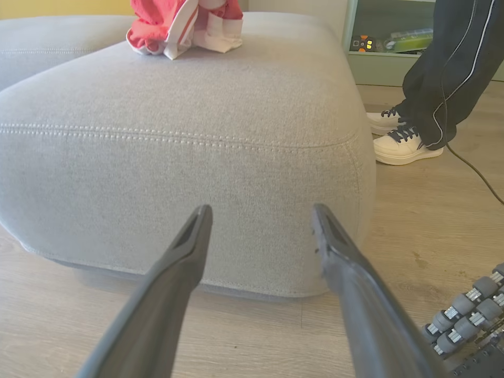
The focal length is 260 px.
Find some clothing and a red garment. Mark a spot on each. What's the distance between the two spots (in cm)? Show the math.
Clothing: pixel (500, 14), depth ≈ 53.4 cm
Red garment: pixel (176, 22), depth ≈ 31.7 cm
Difference in the image plane ≈ 65.4 cm
Depth difference = 53.4 - 31.7 = 21.7 cm
Distance = √(difference in the image plane² + depth difference²) = √(65.4² + 21.7²) = 68.9 cm
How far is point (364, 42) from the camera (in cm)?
139.3
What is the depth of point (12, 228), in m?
0.36
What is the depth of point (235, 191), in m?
0.26
